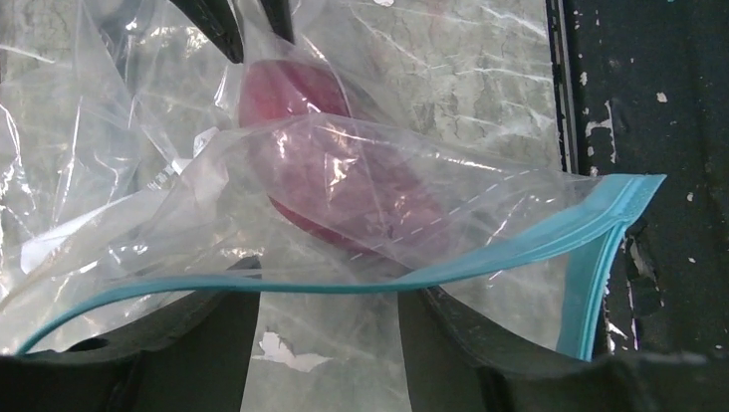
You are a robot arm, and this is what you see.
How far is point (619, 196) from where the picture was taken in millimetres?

approximately 173mm

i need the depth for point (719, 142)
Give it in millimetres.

approximately 170mm

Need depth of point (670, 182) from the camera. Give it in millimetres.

approximately 172mm

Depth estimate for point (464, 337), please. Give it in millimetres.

approximately 82mm

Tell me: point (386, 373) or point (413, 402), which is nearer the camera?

point (413, 402)

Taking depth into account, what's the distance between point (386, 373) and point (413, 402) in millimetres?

approximately 67mm

